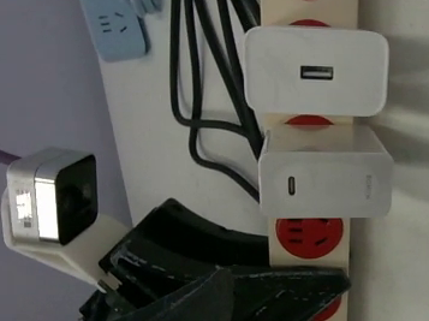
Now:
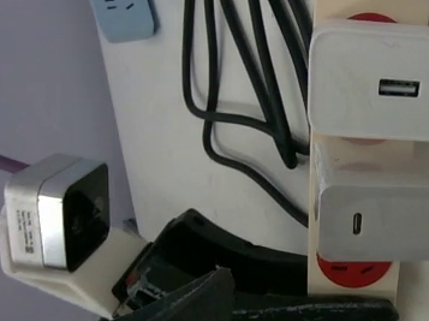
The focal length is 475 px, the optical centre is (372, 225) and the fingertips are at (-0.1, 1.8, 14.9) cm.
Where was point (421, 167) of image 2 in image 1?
[351, 144]
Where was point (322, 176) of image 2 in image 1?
[265, 150]
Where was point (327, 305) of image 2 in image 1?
[285, 273]
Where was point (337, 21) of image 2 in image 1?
[277, 25]
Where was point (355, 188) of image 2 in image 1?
[286, 154]
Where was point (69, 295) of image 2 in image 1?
[61, 265]
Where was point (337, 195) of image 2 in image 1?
[272, 161]
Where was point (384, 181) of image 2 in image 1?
[312, 150]
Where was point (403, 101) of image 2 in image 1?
[321, 83]
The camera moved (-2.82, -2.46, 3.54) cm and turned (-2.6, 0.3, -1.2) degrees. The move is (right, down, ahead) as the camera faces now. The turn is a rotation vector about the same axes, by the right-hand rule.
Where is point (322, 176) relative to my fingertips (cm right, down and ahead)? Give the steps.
Same point in image 1: (265, 150)
Lens distortion: small
With the camera's turn undone = (265, 150) rotated by (2.6, -0.3, 1.2) degrees = (263, 125)
Disparity in x = 263 - 322 = -59 px
Pixels from centre = 263 - 372 = -109 px
Depth = (focal length × move right - pixels from centre × move ahead) / disparity = (475 × (-2.82) - (-109) × 3.54) / (-59) = (-1339.5 - (-385.86)) / (-59) = -953.64 / (-59) = 16.2 cm
Right of the camera = (x - centre x) × depth / focal length = (322 - 372) × 16.2 / 475 = -1.7 cm
Down from the camera = (y - centre y) × depth / focal length = (176 - 225) × 16.2 / 475 = -1.7 cm
Offset = (right, down, depth) - fingertips = (-1.7, -1.7, 16.2) - (-0.1, 1.8, 14.9) = (-1.6, -3.5, 1.3) cm
Would the fingertips close on that exact spot? no
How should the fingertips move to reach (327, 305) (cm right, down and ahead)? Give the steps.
Same point in image 1: (285, 273)
Lens distortion: small
With the camera's turn undone = (285, 273) rotated by (2.6, -0.3, 1.2) degrees = (282, 249)
Disparity in y = 249 - 305 = -56 px
Pixels from centre = 249 - 225 = 24 px
Depth = (focal length × move down - pixels from centre × move ahead) / disparity = (475 × (-2.46) - 24 × 3.54) / (-56) = (-1168.5 - 84.96) / (-56) = -1253.46 / (-56) = 22.4 cm
Right of the camera = (x - centre x) × depth / focal length = (327 - 372) × 22.4 / 475 = -2.1 cm
Down from the camera = (y - centre y) × depth / focal length = (305 - 225) × 22.4 / 475 = 3.8 cm
Offset = (right, down, depth) - fingertips = (-2.1, 3.8, 22.4) - (-0.1, 1.8, 14.9) = (-2.0, 2.0, 7.5) cm
Would the fingertips close on that exact spot? no
